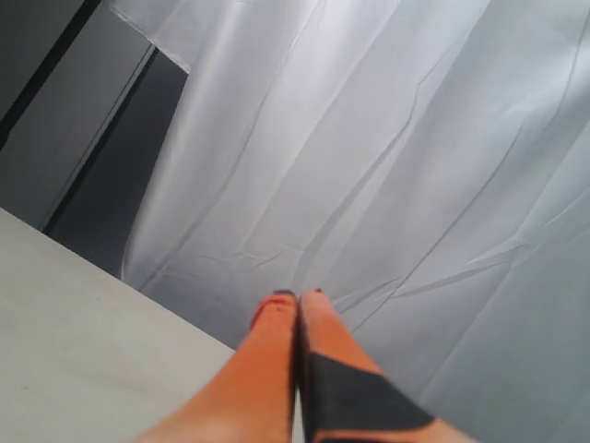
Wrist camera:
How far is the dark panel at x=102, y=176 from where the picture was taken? About 43.2 in from the camera.
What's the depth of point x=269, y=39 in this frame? 29.4 in or so.
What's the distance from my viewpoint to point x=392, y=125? The depth is 29.9 in.
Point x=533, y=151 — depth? That's 29.9 in.
